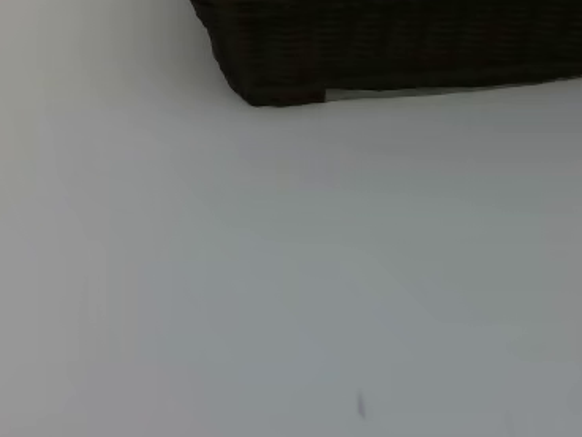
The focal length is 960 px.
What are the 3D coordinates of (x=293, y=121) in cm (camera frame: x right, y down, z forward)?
(0.1, -5.5, 54.2)

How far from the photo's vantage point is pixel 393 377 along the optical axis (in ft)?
1.419

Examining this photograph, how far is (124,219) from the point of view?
0.496 meters

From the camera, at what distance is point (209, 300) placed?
1.517 ft

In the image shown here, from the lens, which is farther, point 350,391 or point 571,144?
point 571,144

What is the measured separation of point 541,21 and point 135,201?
0.776 feet

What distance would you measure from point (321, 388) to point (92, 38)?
0.278 meters

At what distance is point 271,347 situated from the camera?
44.4 cm

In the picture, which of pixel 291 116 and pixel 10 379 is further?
pixel 291 116

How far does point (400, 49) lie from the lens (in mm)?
521

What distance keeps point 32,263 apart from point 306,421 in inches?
6.26

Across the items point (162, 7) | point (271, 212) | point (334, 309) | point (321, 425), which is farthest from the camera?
point (162, 7)

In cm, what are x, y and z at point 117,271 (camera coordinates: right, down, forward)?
(-8.4, 2.6, 47.4)

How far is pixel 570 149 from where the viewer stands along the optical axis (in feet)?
1.724

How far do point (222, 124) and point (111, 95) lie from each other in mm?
67

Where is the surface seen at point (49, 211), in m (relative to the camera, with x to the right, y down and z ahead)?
(-0.123, -0.004, 0.499)

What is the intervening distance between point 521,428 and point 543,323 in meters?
0.057

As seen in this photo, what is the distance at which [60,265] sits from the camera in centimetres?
47.7

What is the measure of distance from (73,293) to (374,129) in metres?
0.187

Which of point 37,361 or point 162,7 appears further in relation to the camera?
point 162,7

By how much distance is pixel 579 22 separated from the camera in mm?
520

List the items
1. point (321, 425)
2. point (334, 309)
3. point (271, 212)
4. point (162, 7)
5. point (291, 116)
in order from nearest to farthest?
point (321, 425)
point (334, 309)
point (271, 212)
point (291, 116)
point (162, 7)

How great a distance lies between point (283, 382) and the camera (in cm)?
43.2
